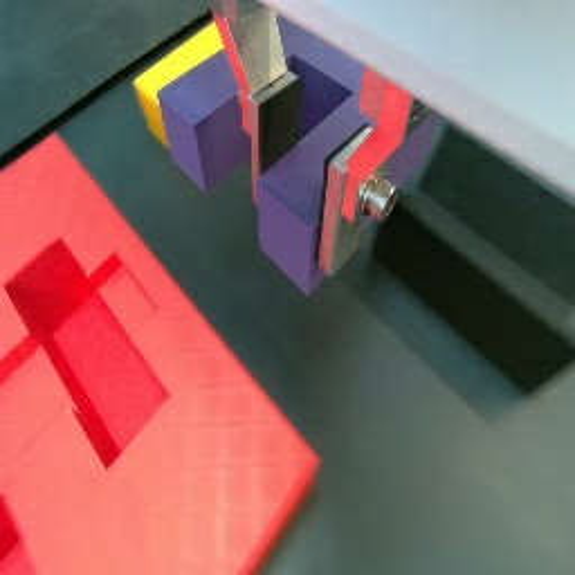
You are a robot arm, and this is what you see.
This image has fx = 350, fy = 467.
Input: how about point <183, 414>, is it farther than 210 mm from the camera
a) No
b) Yes
Output: a) No
Input: how about point <317, 369>, is it farther than 500 mm from the camera
a) No
b) Yes
Output: a) No
Input: how about point <104, 248>, is it farther than 430 mm from the camera
a) No
b) Yes
Output: a) No
Input: how about point <427, 72>, is it farther than 50 mm from the camera
a) No
b) Yes
Output: b) Yes
